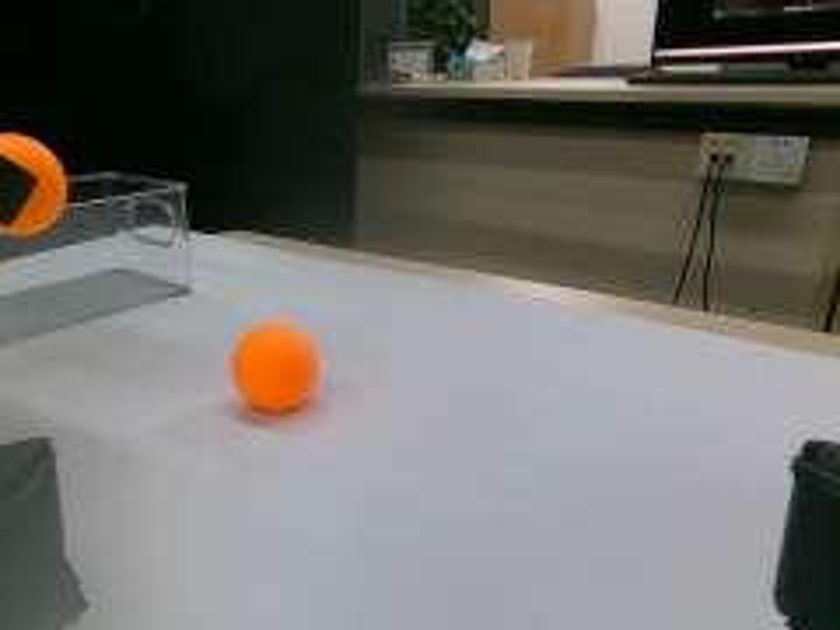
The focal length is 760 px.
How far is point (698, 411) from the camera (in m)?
0.34
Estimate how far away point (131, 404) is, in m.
0.36
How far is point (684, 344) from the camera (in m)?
0.40
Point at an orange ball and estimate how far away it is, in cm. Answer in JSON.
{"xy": [274, 358], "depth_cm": 33.2}
